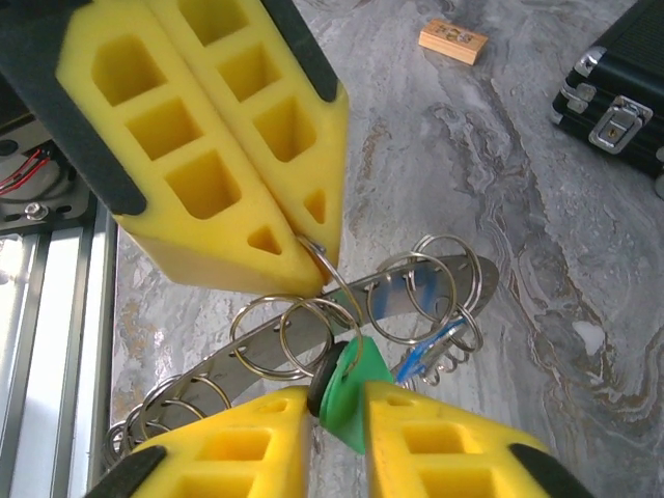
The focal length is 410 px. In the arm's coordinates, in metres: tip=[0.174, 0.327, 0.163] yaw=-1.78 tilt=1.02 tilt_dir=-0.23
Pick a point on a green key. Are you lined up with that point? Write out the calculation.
Green key: pixel (352, 382)
Spot straight below the gripper: (338, 402)
Offset right in the image: about 0.003 m
Offset up in the image: about 0.005 m
Image right, in the arm's axes = (cos(yaw), sin(yaw)) = (cos(-1.78), sin(-1.78)) = (-0.208, -0.978)
Image up, in the arm's axes = (-sin(yaw), cos(yaw)) = (0.978, -0.208)
Move = offset right * image right + offset up * image up = 0.003 * (-0.208, -0.978) + 0.005 * (0.978, -0.208) = (0.004, -0.004) m
Goal = tip + move = (0.174, 0.327) + (0.004, -0.004) = (0.178, 0.323) m
Distance to move = sqrt(0.004^2 + (-0.004)^2) = 0.006 m
Lined up (within 0.02 m)? 0.006 < 0.02, so yes
